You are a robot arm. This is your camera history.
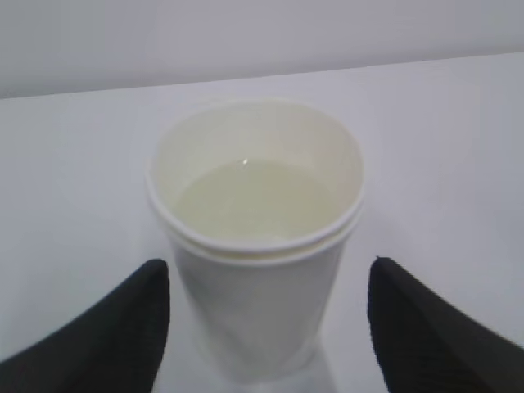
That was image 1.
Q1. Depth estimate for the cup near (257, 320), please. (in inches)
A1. 6.6 in

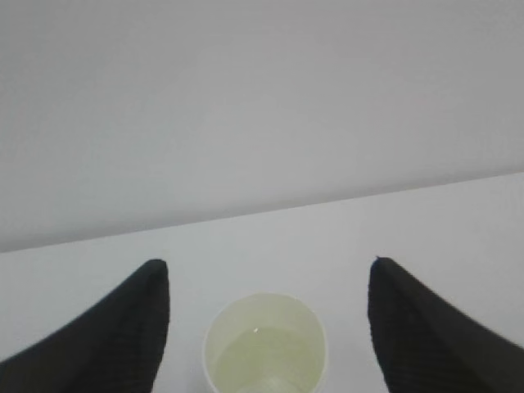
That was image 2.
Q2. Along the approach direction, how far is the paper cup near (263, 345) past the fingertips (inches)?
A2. 5.8 in

